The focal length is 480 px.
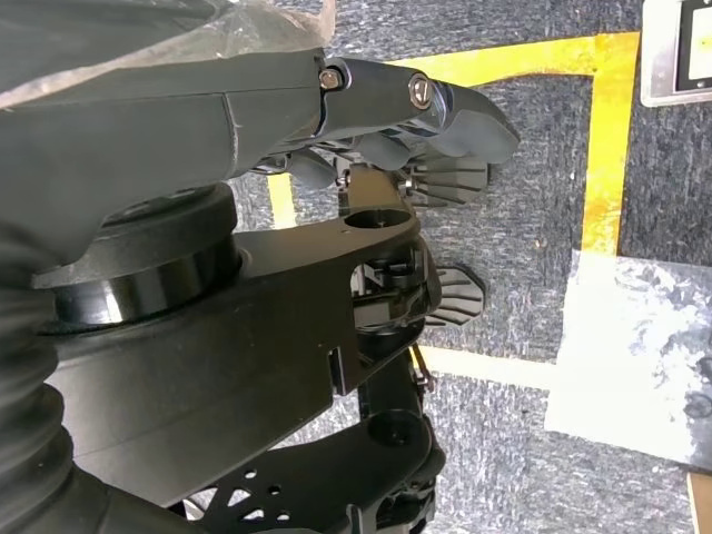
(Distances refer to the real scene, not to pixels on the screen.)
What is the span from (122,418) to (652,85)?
1.968ft

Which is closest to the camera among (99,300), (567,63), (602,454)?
(99,300)

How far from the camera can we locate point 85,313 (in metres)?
0.191

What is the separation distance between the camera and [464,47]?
23.51 inches

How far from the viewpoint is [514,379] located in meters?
0.732

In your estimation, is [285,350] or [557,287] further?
[557,287]

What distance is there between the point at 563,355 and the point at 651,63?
0.393m

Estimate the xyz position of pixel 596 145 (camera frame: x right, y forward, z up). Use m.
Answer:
(0.293, 0.569, 0.148)

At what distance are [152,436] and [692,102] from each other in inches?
23.88

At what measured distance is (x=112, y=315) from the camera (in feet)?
0.636

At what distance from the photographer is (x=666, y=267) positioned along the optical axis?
581mm

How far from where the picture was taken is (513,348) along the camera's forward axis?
71.5 cm

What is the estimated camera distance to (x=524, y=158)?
61.2 cm

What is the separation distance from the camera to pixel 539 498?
2.601ft

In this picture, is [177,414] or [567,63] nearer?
[177,414]

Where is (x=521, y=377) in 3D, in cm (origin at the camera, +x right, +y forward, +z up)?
(25.4, 72.6, -17.0)

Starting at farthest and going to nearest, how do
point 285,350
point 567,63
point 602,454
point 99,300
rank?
1. point 602,454
2. point 567,63
3. point 285,350
4. point 99,300

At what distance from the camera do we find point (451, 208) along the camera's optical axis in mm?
677

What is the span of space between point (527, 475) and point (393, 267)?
64.4 cm

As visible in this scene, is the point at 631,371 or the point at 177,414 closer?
the point at 177,414

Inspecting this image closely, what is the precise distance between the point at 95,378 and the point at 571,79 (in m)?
0.578

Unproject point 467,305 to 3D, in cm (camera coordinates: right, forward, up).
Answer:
(16.7, 70.9, -5.7)

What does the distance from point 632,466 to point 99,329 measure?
2.528 ft
